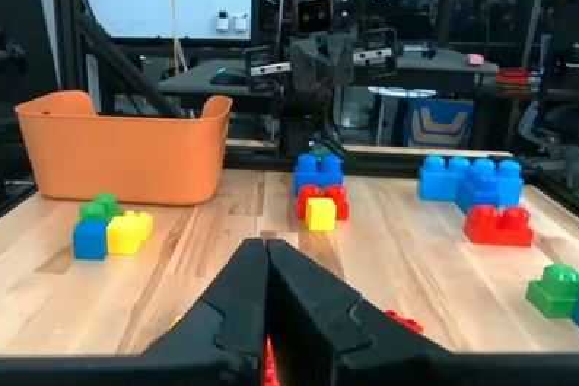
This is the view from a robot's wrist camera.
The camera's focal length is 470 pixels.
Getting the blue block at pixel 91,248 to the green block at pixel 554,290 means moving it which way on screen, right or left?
Right

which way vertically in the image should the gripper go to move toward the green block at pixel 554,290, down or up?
Down

